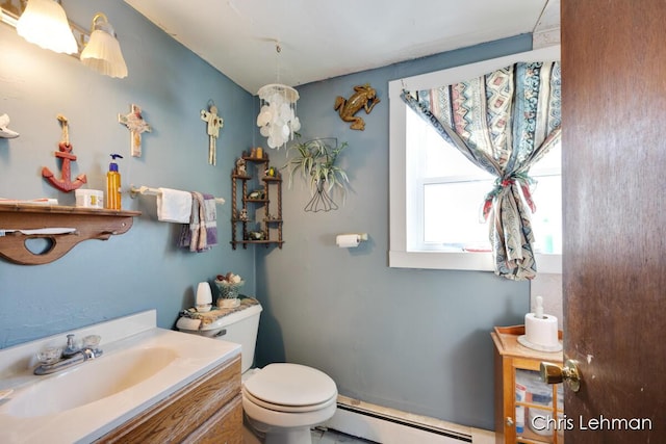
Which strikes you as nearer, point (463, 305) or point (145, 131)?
point (145, 131)

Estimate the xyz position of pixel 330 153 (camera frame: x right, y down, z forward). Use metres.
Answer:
(-0.02, -0.43, 1.71)

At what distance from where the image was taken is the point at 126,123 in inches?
45.1

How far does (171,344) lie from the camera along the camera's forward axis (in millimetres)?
1024

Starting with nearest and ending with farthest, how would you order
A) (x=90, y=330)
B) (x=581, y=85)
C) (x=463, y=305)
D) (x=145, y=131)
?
(x=581, y=85) < (x=90, y=330) < (x=145, y=131) < (x=463, y=305)

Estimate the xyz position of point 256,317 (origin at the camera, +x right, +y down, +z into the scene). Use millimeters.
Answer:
(-440, 551, 1564)

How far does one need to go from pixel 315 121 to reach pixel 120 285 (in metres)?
1.36

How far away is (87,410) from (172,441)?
0.24 m

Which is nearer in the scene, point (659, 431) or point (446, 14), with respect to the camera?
point (659, 431)

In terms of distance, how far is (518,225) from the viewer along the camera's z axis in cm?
129

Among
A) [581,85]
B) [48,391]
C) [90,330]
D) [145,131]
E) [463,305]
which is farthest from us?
[463,305]

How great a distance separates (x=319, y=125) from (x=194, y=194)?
888 mm

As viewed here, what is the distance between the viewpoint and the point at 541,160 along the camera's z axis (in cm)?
139

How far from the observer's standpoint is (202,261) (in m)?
1.51

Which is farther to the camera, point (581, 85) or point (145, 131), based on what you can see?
point (145, 131)

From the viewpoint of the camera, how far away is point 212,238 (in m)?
1.39

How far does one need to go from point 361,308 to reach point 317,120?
1.23 m

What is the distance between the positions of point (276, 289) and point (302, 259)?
29 cm

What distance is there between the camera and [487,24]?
1296 mm

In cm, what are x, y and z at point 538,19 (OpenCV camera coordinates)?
(95, -94, 126)

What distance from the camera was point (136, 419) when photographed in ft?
2.16

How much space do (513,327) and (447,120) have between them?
1.10 m

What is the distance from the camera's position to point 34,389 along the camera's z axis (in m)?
0.75
